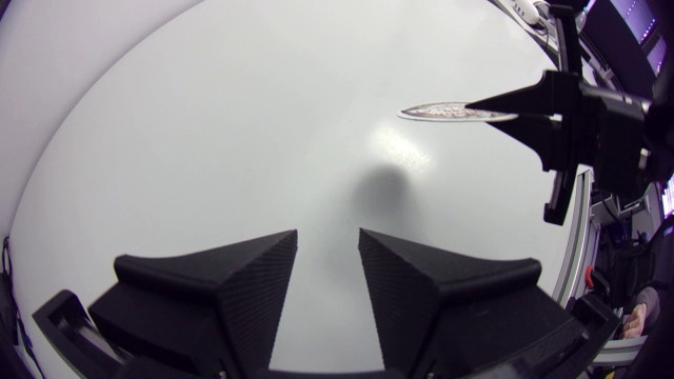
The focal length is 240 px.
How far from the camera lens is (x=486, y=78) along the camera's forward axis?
0.343m

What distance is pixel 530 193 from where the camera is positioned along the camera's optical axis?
262 millimetres

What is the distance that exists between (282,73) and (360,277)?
0.267 metres

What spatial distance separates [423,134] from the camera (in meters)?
0.281

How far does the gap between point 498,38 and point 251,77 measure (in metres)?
0.598

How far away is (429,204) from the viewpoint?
24.6 centimetres

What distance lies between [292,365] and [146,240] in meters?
0.205

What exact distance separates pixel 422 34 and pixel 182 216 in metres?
0.477

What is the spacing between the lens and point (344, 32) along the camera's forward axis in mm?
347

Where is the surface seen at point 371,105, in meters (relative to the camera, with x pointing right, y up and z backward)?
(0.057, 0.082, -0.290)

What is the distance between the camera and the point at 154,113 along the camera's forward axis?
0.877 ft

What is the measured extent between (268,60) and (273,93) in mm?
65

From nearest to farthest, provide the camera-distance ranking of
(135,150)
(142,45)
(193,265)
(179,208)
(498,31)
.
(193,265), (179,208), (135,150), (142,45), (498,31)

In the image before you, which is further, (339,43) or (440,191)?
(339,43)

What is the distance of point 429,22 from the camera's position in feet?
1.284

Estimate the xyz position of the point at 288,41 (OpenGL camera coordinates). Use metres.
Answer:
(-0.058, 0.200, -0.328)

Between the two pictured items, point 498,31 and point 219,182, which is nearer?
point 219,182

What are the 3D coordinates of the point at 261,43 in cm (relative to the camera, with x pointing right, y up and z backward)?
(-9.9, 19.7, -32.4)

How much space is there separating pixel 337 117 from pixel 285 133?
0.210 feet

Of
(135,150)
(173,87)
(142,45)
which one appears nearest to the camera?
(135,150)

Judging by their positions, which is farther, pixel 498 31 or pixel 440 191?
pixel 498 31

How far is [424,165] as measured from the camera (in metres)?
0.264

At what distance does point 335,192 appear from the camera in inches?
9.65
